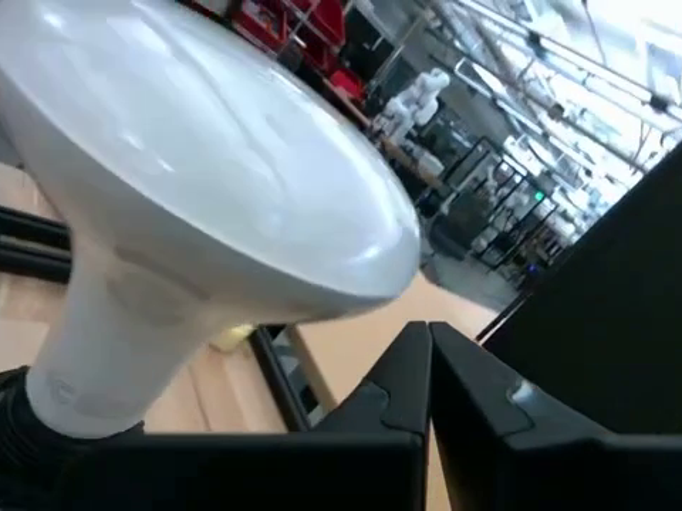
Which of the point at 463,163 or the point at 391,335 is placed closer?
the point at 391,335

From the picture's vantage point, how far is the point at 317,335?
69.4 cm

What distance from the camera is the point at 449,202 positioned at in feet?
16.836

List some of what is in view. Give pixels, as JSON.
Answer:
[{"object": "globe", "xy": [195, 185]}]

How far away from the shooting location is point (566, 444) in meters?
0.043

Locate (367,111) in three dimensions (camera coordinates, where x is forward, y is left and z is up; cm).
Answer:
(367.2, -21.7, 114.7)

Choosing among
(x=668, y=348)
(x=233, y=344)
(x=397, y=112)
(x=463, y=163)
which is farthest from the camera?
(x=463, y=163)

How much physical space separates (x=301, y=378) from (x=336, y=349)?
0.105 metres

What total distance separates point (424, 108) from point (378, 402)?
3336mm

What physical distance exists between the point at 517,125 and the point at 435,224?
1448mm

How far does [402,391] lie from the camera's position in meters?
0.069

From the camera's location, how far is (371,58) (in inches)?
181.65

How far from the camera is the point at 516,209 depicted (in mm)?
5054

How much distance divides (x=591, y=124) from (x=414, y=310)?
4.680 metres

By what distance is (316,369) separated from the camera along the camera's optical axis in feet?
2.042

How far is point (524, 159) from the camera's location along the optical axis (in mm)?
5030

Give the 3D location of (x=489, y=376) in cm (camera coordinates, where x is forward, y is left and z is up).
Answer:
(7.4, -2.4, -2.0)
